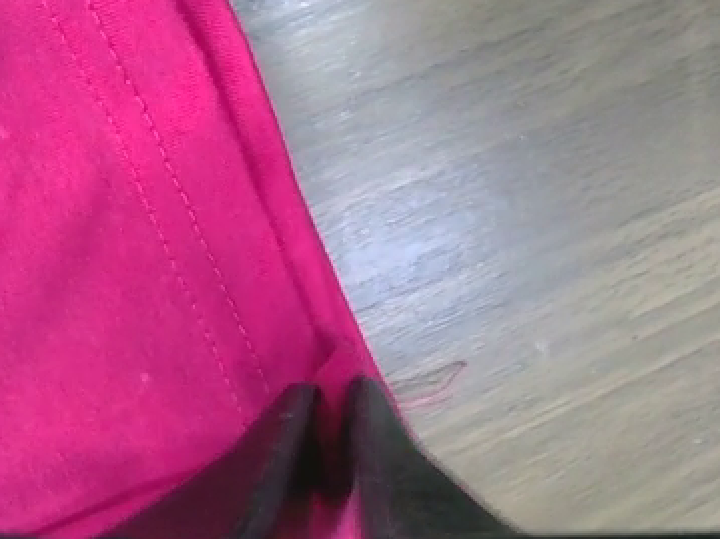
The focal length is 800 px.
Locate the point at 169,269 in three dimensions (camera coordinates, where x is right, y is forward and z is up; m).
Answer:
(-0.037, 0.156, 0.000)

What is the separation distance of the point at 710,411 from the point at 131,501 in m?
0.161

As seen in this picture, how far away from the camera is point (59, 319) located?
0.154 m

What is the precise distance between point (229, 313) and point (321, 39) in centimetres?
5.7

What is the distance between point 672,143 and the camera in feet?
0.583

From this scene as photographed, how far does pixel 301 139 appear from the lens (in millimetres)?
157

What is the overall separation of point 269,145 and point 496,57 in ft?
0.163

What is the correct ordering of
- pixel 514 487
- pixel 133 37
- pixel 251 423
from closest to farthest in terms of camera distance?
1. pixel 251 423
2. pixel 133 37
3. pixel 514 487

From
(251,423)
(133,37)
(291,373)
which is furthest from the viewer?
(291,373)

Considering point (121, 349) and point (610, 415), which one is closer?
point (121, 349)

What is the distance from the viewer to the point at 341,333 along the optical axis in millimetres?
167

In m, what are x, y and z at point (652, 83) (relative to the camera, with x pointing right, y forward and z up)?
(0.063, 0.172, 0.040)

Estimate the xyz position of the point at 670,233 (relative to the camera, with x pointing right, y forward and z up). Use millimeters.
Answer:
(72, 184, 8)

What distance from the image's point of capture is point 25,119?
14.3 cm

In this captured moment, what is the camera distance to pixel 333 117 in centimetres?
15.7

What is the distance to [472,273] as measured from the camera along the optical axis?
0.174m

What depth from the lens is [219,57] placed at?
14.7 cm

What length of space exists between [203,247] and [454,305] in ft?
0.184

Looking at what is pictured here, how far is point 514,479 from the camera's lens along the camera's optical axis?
19.1 cm

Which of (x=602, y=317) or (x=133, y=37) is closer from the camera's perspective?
(x=133, y=37)

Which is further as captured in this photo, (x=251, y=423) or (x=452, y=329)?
(x=452, y=329)

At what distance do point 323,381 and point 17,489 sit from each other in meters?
0.067

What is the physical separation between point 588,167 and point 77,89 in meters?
0.106
